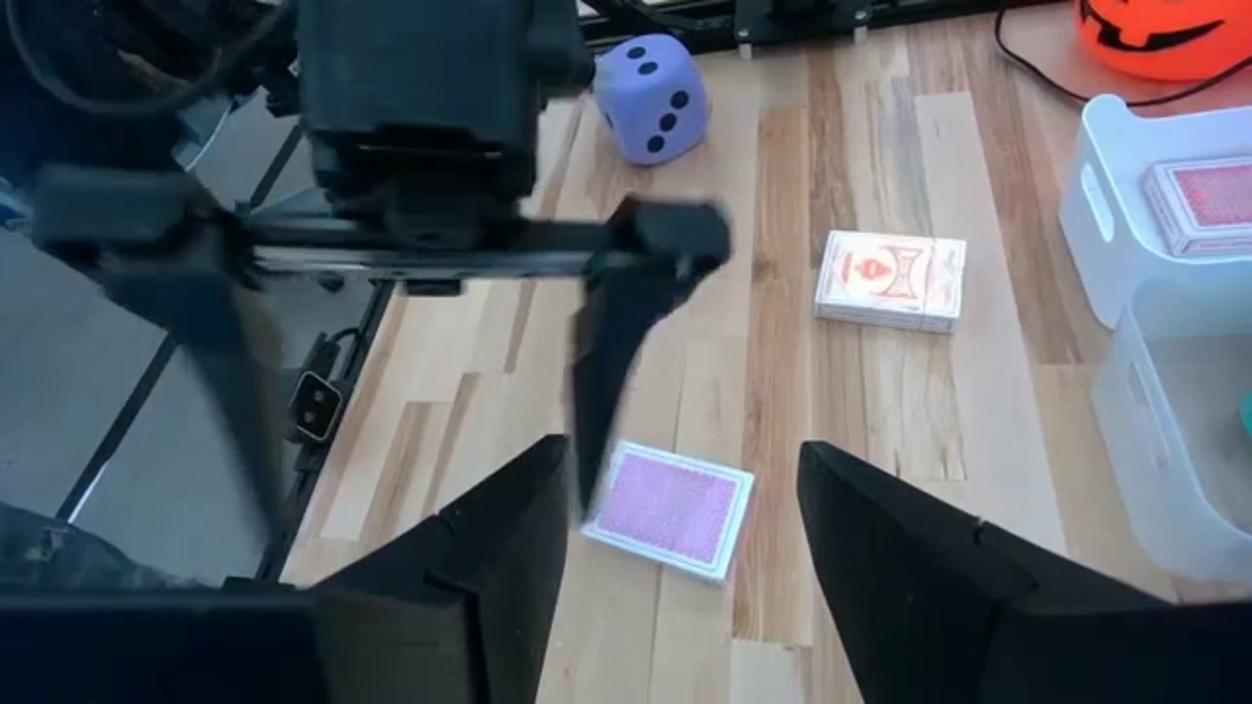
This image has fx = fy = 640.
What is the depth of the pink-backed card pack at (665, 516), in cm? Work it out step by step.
True size ≈ 6.7 cm
Edges: (651, 559), (686, 455)
Apparent size = sqrt((686 - 651)^2 + (559 - 455)^2) = 110 px
Distance from the camera = focal length * true size / apparent size = 640 * 6.7 / 110 = 39.0 cm
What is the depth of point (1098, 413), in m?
0.37
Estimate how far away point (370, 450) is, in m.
0.49
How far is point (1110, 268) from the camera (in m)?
0.37
